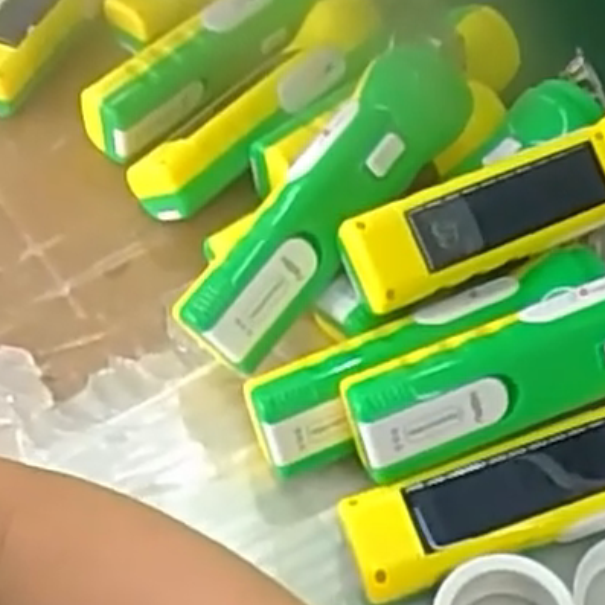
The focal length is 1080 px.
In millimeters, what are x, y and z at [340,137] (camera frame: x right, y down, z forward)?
(17, -72, 474)

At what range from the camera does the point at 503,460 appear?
0.42 meters

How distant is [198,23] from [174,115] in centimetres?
5.3

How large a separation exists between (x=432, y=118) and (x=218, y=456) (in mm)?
173

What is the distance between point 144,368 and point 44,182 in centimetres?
14.1

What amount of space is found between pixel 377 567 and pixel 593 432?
102 millimetres

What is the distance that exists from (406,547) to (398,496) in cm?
2.0

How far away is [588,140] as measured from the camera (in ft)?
1.53

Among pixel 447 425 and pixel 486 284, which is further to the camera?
pixel 486 284

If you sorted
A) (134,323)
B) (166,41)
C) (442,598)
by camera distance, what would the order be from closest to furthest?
(442,598) → (134,323) → (166,41)

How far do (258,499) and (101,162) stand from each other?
0.730ft

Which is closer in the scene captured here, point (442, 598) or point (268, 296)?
point (442, 598)

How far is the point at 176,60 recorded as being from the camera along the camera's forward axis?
570 mm

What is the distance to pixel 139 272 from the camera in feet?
1.74

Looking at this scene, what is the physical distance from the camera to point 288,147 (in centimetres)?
51.3

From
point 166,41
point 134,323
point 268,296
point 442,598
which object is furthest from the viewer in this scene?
point 166,41

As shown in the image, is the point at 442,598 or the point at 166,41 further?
the point at 166,41

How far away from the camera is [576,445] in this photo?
42.3cm

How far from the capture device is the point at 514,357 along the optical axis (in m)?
0.42

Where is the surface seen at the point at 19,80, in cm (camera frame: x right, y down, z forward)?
(-15.1, -11.9, 59.0)

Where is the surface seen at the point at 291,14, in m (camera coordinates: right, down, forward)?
(-0.006, -0.158, 0.594)

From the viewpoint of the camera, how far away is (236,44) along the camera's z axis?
0.59 meters

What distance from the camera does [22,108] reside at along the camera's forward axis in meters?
0.60
